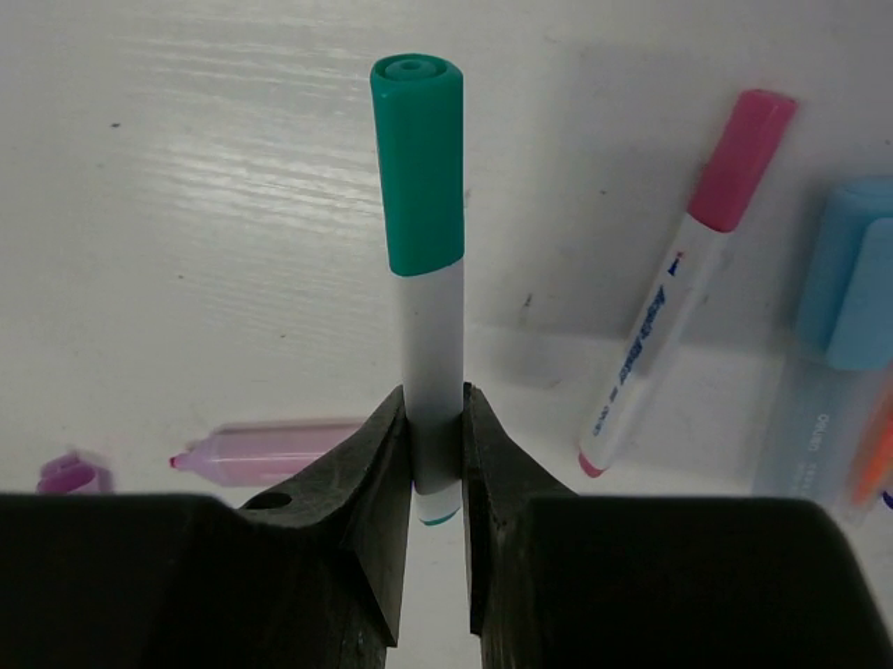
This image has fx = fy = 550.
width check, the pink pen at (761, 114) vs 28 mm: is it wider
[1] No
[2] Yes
[1]
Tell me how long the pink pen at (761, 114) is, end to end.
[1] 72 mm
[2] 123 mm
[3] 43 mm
[2]
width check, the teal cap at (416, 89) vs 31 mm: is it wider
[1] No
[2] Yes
[1]
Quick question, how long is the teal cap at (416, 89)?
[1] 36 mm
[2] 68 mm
[1]
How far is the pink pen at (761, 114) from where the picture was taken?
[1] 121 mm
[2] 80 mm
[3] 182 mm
[1]
